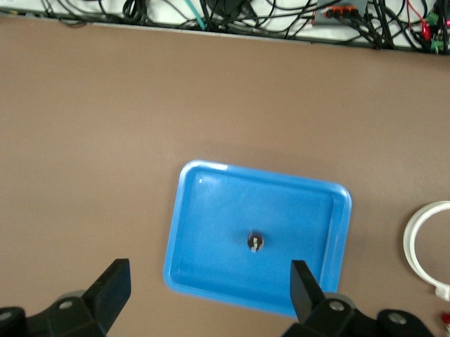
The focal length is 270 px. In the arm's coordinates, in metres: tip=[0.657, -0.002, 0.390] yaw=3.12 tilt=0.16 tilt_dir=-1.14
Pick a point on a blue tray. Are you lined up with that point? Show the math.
Blue tray: at (226, 203)
Going straight down, the gripper lands at: (236, 212)
Error right in the image ≈ -0.020 m
Error up in the image ≈ 0.019 m
Image right, in the arm's axes = (cos(yaw), sin(yaw)) = (cos(3.12), sin(3.12)) = (-1.000, 0.022)
Image up, in the arm's axes = (-sin(yaw), cos(yaw)) = (-0.022, -1.000)
Move = error right * image right + error up * image up = -0.020 * (-1.000, 0.022) + 0.019 * (-0.022, -1.000) = (0.020, -0.019) m
Target = tip + move = (0.657, -0.002) + (0.020, -0.019) = (0.677, -0.021) m
Distance to move = sqrt(0.020^2 + (-0.019)^2) = 0.028 m
Lined up (within 0.02 m)? 0.028 >= 0.02, so no
